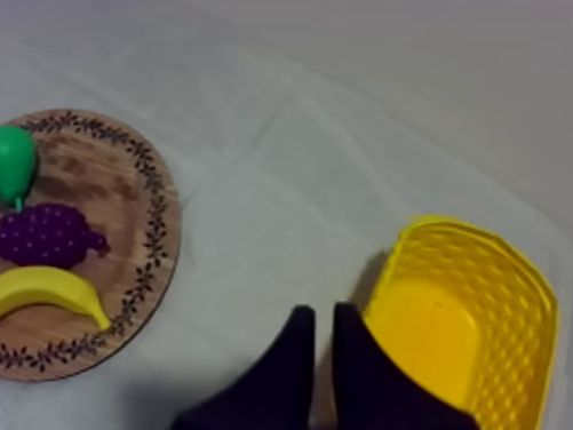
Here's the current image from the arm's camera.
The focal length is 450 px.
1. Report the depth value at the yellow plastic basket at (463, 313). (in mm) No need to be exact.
460 mm
